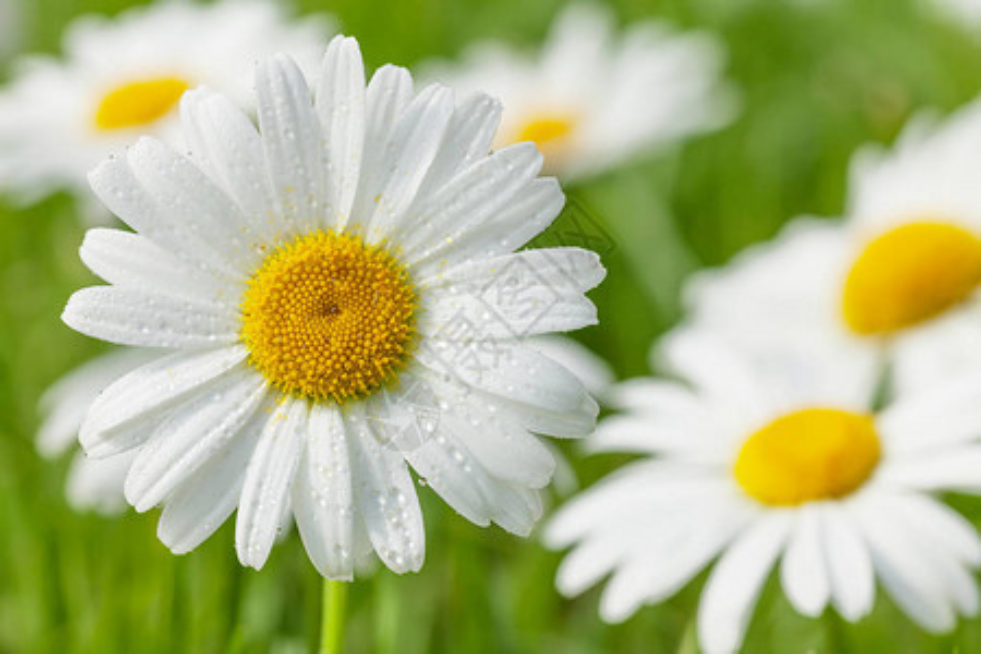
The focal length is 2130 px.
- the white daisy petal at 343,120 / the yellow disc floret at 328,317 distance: 19 millimetres
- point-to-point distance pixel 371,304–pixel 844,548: 75 millimetres
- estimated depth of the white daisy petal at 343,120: 204 millimetres
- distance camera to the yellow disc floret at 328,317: 206 millimetres
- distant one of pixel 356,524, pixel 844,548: pixel 844,548
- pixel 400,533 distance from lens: 198 millimetres
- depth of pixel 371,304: 208 millimetres
